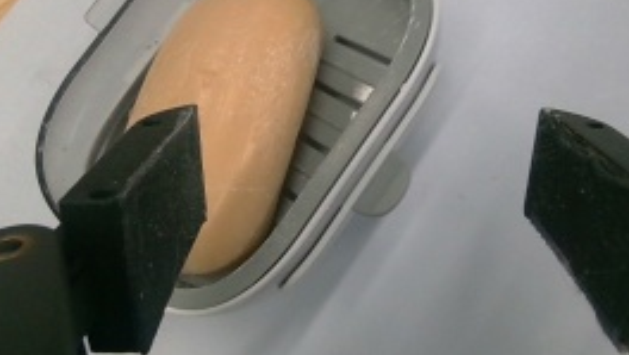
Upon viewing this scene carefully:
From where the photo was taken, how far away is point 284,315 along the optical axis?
0.635ft

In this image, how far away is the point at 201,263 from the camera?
0.158 meters

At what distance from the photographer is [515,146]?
0.634 feet

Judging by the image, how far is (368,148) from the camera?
163 mm

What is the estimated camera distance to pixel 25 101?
211 millimetres

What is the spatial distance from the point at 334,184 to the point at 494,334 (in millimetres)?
84

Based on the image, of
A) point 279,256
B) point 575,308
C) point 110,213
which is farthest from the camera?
point 575,308

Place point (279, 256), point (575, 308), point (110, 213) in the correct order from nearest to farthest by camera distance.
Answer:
1. point (110, 213)
2. point (279, 256)
3. point (575, 308)

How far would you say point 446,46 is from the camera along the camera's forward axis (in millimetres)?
199

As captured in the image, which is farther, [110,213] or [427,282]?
[427,282]

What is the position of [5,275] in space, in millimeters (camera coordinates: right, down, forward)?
(-39, 12, 67)

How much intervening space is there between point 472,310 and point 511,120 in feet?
0.239

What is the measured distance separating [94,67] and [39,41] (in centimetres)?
3.5

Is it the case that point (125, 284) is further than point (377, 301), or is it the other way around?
point (377, 301)

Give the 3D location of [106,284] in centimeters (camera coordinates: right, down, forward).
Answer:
(-2.9, 1.5, 7.4)

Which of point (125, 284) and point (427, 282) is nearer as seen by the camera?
point (125, 284)

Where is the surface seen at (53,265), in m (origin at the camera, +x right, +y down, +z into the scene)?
(-0.034, 0.011, 0.069)

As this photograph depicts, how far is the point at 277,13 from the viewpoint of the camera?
170 mm

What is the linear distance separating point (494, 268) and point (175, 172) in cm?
13.8

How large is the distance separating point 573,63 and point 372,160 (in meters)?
0.092

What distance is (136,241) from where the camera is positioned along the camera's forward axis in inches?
3.01

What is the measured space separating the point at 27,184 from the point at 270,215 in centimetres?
10.6

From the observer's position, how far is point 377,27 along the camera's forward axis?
18.0 cm
